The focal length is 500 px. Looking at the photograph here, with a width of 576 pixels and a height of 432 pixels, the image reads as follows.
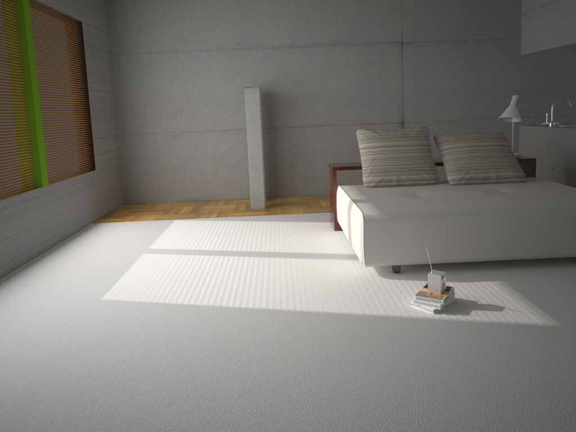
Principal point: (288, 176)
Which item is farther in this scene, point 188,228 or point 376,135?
point 188,228

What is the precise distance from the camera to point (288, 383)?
2469 millimetres

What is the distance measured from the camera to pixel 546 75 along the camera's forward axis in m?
7.75

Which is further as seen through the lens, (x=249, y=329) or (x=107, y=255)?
(x=107, y=255)

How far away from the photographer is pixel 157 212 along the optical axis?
7.00 meters

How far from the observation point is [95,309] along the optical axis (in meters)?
3.55

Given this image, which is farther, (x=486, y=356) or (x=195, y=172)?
(x=195, y=172)

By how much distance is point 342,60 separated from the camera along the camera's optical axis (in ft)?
25.1

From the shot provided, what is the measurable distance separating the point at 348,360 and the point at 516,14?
6.83 meters

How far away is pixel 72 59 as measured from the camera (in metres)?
6.27

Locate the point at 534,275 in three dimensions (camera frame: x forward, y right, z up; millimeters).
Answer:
(3860, 1910, -769)

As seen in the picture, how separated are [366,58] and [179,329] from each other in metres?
5.62

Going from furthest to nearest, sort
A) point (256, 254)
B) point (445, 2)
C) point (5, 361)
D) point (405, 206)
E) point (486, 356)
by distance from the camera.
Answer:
point (445, 2) → point (256, 254) → point (405, 206) → point (5, 361) → point (486, 356)

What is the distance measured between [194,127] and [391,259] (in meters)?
4.64

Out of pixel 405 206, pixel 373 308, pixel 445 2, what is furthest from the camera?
pixel 445 2

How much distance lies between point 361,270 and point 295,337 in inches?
51.9

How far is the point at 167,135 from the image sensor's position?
7.73m

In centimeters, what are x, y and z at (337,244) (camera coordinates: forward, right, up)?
(496, 50, -69)

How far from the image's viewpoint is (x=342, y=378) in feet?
8.20

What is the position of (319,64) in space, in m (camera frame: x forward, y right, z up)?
(7.65, 0.48, 1.72)

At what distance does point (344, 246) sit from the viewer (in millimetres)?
4908

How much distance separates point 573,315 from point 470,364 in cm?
99

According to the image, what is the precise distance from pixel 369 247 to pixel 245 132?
4.24m
